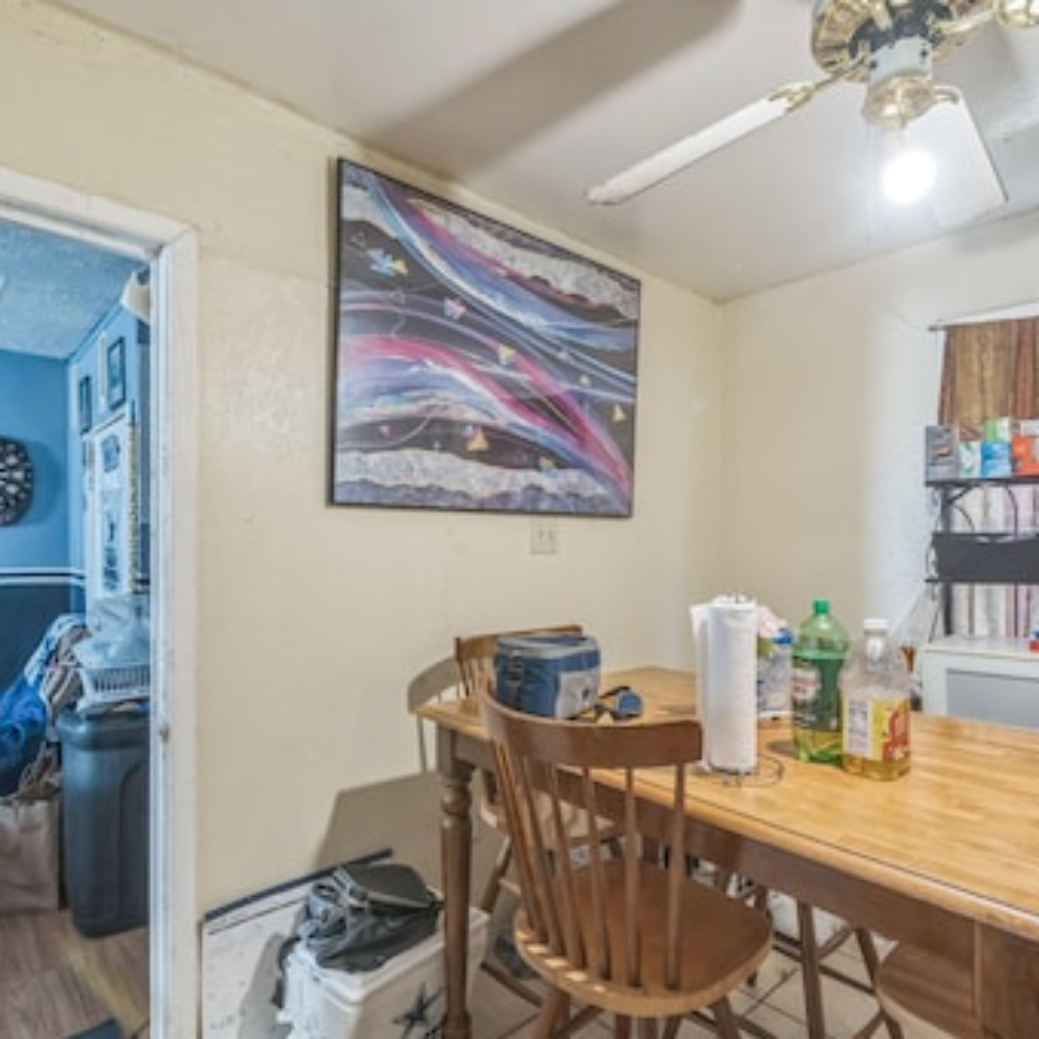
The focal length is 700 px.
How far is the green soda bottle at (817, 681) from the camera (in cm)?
135.6
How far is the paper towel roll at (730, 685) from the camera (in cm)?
126.8
